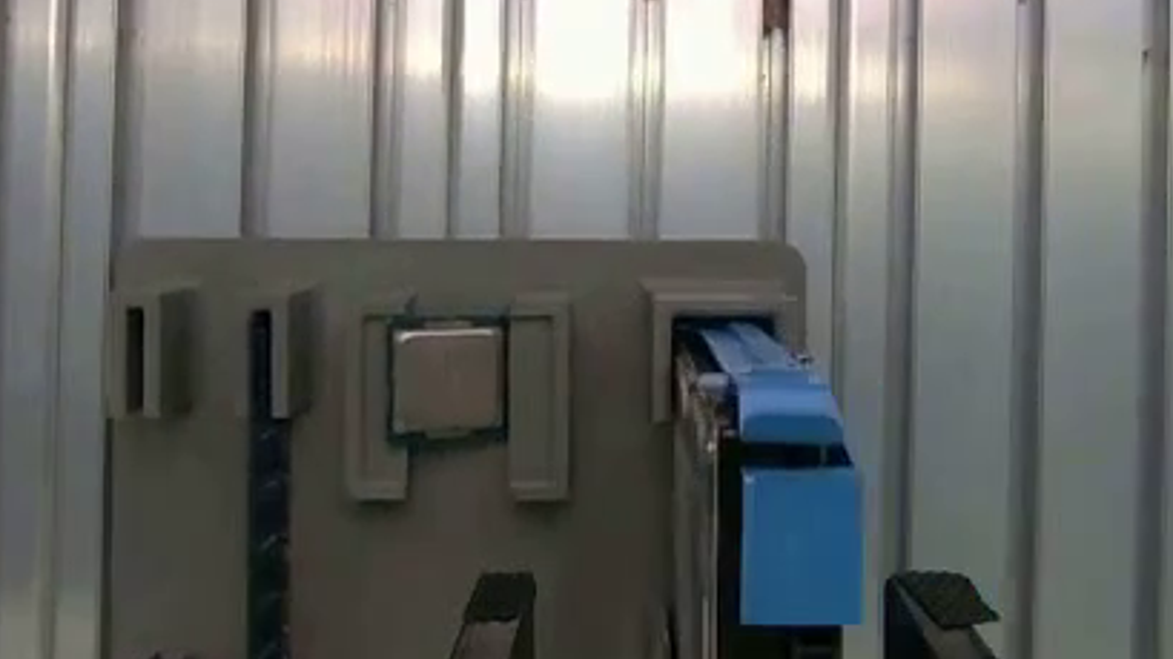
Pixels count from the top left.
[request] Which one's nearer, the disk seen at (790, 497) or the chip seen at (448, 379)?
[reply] The disk
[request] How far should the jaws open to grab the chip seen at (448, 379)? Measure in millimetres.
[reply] 32 millimetres
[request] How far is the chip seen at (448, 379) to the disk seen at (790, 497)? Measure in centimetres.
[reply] 16.2 centimetres
